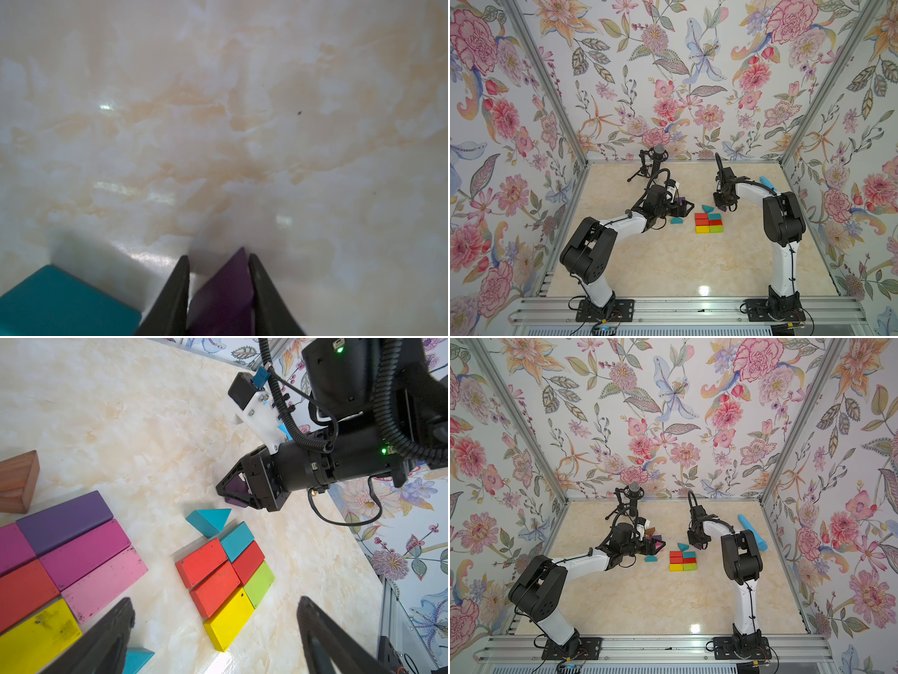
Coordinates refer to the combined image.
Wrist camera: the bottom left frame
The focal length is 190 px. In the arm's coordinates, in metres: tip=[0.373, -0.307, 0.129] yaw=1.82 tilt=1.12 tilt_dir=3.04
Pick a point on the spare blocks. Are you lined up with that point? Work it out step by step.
Spare blocks: at (37, 565)
Spot straight below the gripper: (145, 614)
Offset right in the picture ≈ -0.089 m
Offset up in the picture ≈ 0.029 m
Picture right, in the arm's axes = (cos(yaw), sin(yaw)) = (cos(1.82), sin(1.82)) = (-0.247, 0.969)
Picture up, in the arm's axes = (-sin(yaw), cos(yaw)) = (-0.969, -0.247)
Move = offset right * picture right + offset up * picture up = -0.089 * (-0.247, 0.969) + 0.029 * (-0.969, -0.247) = (-0.006, -0.093) m
New position = tip + move = (0.373, -0.307) + (-0.006, -0.093) = (0.367, -0.400) m
Distance to move = sqrt((-0.006)^2 + (-0.093)^2) = 0.093 m
Lined up (within 0.02 m)? 0.093 >= 0.02, so no
